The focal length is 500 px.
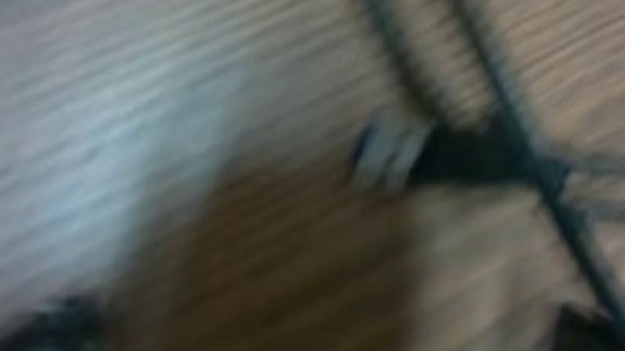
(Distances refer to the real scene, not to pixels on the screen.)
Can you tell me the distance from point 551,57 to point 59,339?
0.12 m

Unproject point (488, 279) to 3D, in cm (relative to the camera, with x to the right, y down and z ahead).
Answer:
(4.1, 2.4, 11.7)

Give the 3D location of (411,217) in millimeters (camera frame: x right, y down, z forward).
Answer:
(23, 10, 115)

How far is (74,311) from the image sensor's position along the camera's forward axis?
0.09m

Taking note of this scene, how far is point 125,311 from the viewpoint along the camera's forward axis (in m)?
0.10

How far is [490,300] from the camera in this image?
11.7 cm

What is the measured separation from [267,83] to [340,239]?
1.51 inches

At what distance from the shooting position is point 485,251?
117 mm

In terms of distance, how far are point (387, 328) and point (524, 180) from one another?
0.05 metres

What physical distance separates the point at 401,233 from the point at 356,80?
0.119 feet

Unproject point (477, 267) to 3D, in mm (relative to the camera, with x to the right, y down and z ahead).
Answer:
(39, 21, 117)

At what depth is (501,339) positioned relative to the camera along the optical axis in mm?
117

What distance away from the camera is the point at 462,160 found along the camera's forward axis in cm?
11.6

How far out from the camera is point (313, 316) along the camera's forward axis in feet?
0.36

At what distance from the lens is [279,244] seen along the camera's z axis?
110mm

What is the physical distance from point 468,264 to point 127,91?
0.281 feet

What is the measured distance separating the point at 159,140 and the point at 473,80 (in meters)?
0.07

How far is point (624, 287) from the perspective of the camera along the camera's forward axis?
12.2 cm
